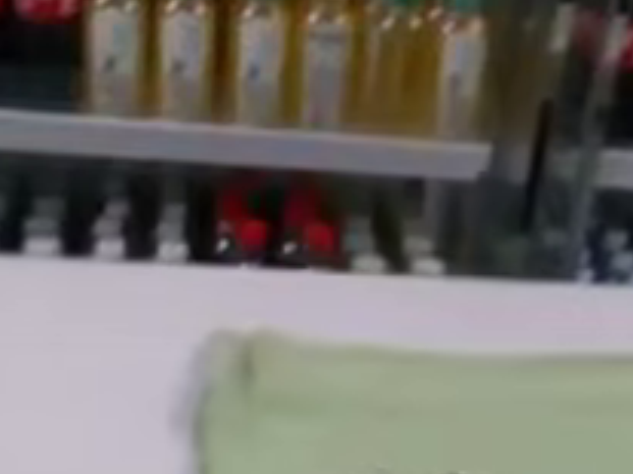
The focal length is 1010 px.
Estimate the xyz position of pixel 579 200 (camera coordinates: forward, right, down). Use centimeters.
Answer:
(101.8, 26.8, -3.7)

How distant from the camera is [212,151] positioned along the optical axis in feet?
3.467

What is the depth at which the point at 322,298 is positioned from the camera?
52.8 centimetres

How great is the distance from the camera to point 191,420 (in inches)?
16.16

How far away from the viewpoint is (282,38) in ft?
3.467

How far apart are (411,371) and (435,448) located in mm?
54

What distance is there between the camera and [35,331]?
463 millimetres

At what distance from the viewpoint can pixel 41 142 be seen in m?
1.031

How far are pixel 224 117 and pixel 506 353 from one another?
648 mm

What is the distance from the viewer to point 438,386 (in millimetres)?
449

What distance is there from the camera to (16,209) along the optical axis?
121.4 centimetres

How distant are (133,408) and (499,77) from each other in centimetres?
76.0

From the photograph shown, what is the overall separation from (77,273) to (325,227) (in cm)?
63.1

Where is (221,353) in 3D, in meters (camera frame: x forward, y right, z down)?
(0.446, -0.041, 0.051)

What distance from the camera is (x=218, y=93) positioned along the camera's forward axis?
1076 millimetres

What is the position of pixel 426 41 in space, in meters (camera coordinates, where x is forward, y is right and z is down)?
(1.081, 0.119, -0.208)

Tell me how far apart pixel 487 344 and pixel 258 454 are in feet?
0.513
